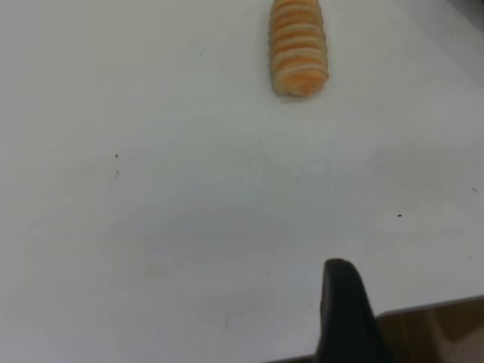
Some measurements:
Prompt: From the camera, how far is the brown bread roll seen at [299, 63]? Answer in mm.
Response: 509 mm

